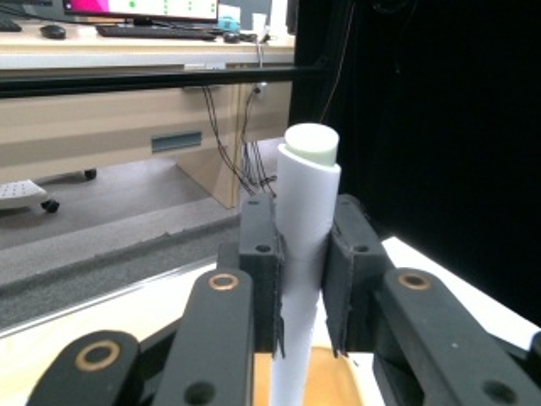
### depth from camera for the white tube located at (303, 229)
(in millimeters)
88 millimeters from the camera.

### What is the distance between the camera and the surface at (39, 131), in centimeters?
112.8 centimeters from the camera.

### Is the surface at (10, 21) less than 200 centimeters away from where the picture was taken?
Yes

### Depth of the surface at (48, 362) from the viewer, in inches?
Somewhere near 13.3 inches.

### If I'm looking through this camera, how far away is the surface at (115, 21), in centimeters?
Approximately 144.1 centimeters.

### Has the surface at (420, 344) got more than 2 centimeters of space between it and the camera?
Yes

